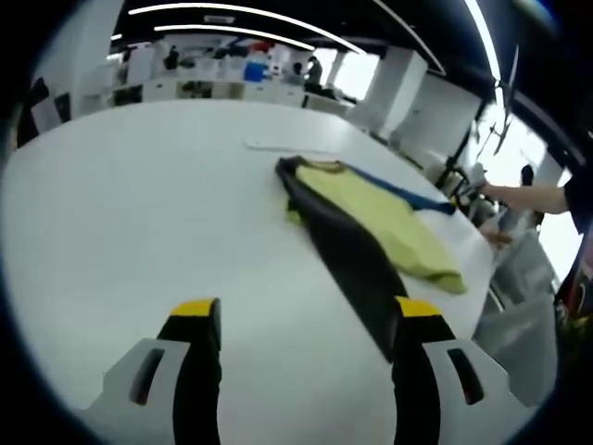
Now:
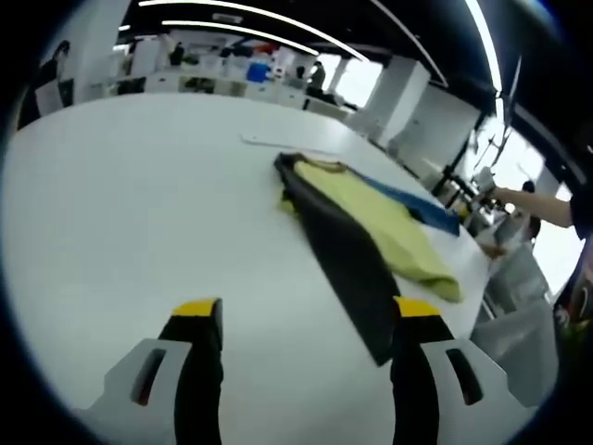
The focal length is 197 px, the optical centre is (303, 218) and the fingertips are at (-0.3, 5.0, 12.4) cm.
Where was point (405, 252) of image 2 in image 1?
[409, 250]
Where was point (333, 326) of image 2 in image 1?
[337, 326]
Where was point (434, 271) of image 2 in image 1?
[437, 266]
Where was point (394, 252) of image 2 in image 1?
[397, 251]
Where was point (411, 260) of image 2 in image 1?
[415, 257]
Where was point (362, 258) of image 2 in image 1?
[366, 259]
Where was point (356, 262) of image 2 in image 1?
[360, 264]
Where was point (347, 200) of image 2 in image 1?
[349, 201]
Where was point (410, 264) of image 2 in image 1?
[414, 262]
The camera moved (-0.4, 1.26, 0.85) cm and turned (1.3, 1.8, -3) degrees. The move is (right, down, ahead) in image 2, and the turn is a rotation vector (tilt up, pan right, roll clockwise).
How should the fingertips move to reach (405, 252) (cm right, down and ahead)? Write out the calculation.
Match in image 1: (409, 250)
Lens distortion: too large to triangulate
Depth ≈ 27.5 cm
Right of the camera ≈ 15.8 cm
Down from the camera ≈ 5.4 cm
Offset = (right, down, depth) - fingertips = (15.8, 5.4, 27.5) - (-0.3, 5.0, 12.4) = (16.1, 0.4, 15.1) cm
If I closed now, would that point be between the fingertips? no
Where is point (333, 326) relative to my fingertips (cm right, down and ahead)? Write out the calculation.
Match in image 1: (337, 326)
Lens distortion: too large to triangulate
Depth ≈ 17.3 cm
Right of the camera ≈ 2.9 cm
Down from the camera ≈ 10.8 cm
Offset = (right, down, depth) - fingertips = (2.9, 10.8, 17.3) - (-0.3, 5.0, 12.4) = (3.2, 5.8, 4.9) cm
If I closed now, would that point be between the fingertips? no
